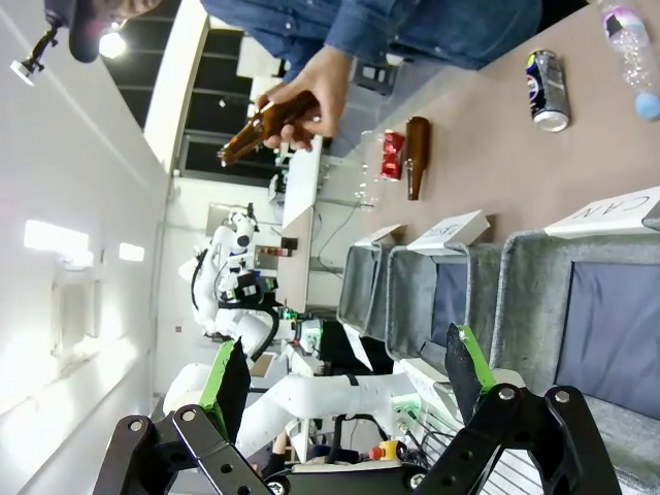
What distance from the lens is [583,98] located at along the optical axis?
36.1 cm

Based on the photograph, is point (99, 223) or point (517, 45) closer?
point (517, 45)

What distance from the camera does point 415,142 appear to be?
72.2 cm

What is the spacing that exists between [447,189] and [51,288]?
9.075ft

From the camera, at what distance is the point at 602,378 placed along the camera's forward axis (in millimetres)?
315

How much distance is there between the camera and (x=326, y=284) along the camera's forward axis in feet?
7.48

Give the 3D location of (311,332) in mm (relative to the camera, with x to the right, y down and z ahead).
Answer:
(-59, 379, 1902)

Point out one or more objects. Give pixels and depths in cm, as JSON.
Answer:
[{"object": "red can", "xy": [392, 155], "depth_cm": 81.6}, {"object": "dark can", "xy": [547, 92], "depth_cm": 38.7}]

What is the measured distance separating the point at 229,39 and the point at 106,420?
563.6 centimetres

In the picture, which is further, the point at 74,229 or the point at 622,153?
the point at 74,229

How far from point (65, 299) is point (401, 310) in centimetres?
284.2

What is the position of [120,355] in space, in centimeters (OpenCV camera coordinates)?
(-221.4, 105.3, 359.3)

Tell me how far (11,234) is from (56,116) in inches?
37.62

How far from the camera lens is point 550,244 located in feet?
1.27

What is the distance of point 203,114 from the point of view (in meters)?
5.22

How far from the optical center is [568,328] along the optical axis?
0.38 meters

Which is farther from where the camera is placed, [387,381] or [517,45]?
[387,381]

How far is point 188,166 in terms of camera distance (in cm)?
518.1
